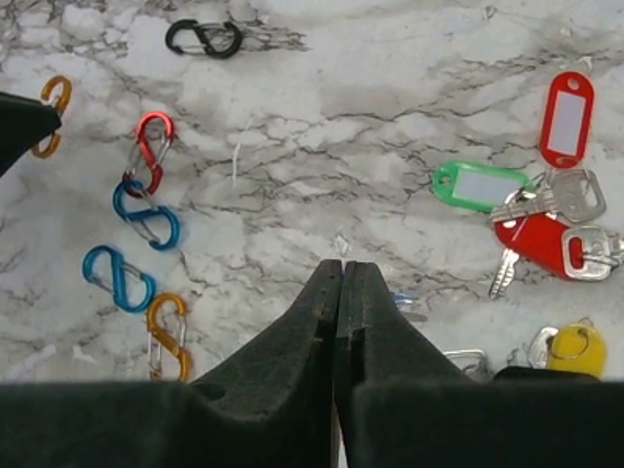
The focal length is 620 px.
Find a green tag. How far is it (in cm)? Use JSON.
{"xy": [463, 184], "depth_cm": 30.1}
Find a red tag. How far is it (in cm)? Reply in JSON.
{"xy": [571, 91], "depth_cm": 29.6}
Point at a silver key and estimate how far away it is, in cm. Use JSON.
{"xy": [607, 252], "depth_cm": 27.1}
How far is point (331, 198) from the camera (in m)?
0.320
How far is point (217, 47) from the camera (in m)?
0.367
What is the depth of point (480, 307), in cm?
28.4
